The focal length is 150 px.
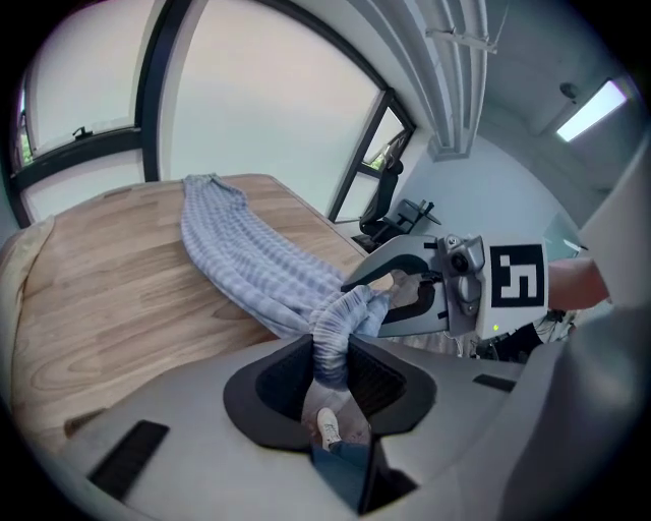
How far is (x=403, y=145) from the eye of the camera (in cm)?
179.6

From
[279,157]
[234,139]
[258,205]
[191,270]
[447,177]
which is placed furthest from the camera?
[447,177]

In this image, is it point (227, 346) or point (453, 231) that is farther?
point (453, 231)

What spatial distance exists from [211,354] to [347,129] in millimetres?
1734

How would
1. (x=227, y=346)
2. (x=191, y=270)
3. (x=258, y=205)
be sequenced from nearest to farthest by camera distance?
1. (x=227, y=346)
2. (x=191, y=270)
3. (x=258, y=205)

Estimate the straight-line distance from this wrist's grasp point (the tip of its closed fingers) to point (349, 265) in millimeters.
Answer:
307

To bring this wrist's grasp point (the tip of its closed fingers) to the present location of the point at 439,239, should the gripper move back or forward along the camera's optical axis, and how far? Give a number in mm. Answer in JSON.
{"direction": "forward", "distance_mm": 27}

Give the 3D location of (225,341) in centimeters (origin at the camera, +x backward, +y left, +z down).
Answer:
(-17.7, 14.2, 11.4)

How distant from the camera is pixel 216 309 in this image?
20.1 centimetres

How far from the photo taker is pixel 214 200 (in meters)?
0.367

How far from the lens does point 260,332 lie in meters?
0.208

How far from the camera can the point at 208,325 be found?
18.1cm

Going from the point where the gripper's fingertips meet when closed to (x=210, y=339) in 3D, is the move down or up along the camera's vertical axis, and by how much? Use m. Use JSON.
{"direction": "down", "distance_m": 0.057}

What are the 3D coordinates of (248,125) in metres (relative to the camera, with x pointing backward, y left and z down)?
(-0.708, 0.485, -0.833)

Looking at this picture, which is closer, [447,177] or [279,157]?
[279,157]

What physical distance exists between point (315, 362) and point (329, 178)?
5.602 feet

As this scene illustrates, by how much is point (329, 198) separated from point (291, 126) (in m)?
0.946

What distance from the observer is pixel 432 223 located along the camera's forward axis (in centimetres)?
253.4

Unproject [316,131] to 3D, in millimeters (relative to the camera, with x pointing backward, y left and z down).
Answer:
(-1037, 84, -1046)

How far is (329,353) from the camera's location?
3.63 inches

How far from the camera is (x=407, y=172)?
6.387 feet

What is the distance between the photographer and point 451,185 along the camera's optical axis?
84.71 inches

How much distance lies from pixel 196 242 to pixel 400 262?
34.9cm

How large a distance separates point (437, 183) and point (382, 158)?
1.226 metres

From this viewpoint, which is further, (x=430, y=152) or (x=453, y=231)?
(x=453, y=231)

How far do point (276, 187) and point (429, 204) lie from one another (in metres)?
2.569

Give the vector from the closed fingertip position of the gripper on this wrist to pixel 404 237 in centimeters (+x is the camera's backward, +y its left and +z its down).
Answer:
(-4.0, -7.3, -7.7)
